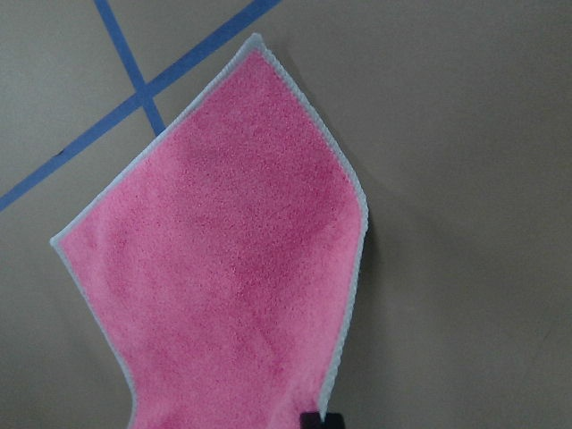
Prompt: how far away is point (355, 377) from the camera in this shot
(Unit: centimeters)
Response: Roughly 25.5 cm.

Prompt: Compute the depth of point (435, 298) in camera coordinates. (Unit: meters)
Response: Roughly 0.228 m.

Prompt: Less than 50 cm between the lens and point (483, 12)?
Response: Yes.

